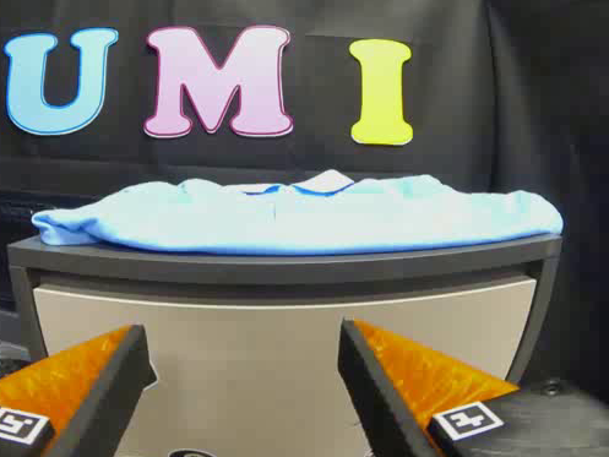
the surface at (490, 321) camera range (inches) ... 13.7
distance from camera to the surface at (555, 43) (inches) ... 37.4
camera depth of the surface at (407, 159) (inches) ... 50.4
